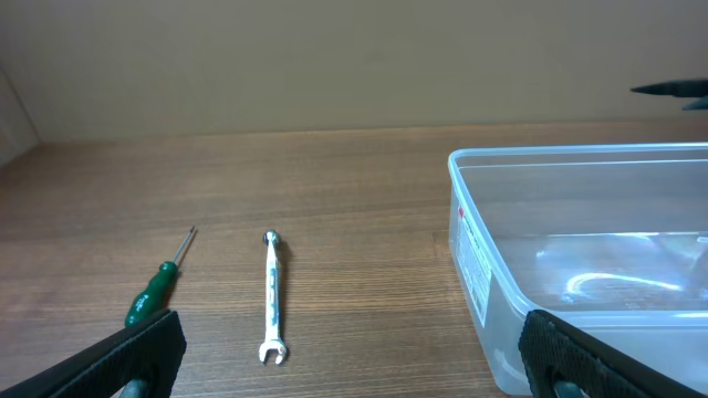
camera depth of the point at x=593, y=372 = 3 in
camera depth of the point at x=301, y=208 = 17 in
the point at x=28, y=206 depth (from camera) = 18 in
